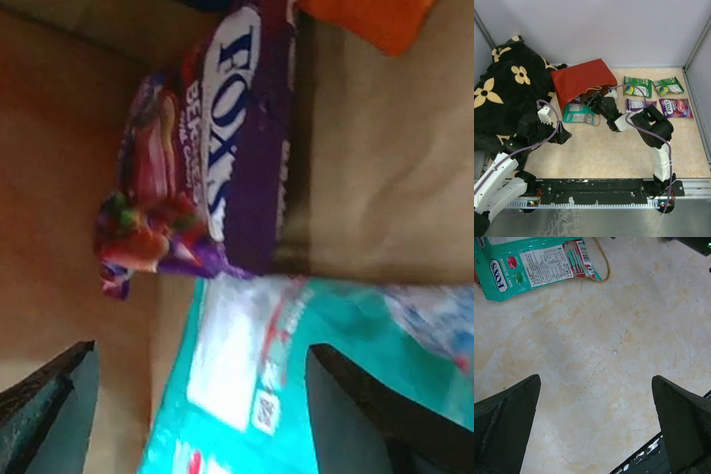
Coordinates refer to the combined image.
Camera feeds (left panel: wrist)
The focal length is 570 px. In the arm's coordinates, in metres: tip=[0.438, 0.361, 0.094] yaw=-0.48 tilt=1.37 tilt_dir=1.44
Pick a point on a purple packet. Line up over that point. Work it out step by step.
Purple packet: at (239, 119)
Going straight down, the gripper lands at: (389, 381)
Error right in the picture ~ -0.022 m
Error up in the picture ~ 0.094 m
Picture right, in the arm's axes = (cos(yaw), sin(yaw)) = (cos(-0.48), sin(-0.48)) = (0.887, -0.462)
Picture up, in the arm's axes = (-sin(yaw), cos(yaw)) = (0.462, 0.887)
Move = error right * picture right + error up * picture up = -0.022 * (0.887, -0.462) + 0.094 * (0.462, 0.887) = (0.024, 0.094) m
Target = tip + move = (0.438, 0.361) + (0.024, 0.094) = (0.462, 0.455) m
Distance to move = sqrt(0.024**2 + 0.094**2) = 0.097 m
Already lined up (within 0.02 m)? 0.097 >= 0.02, so no
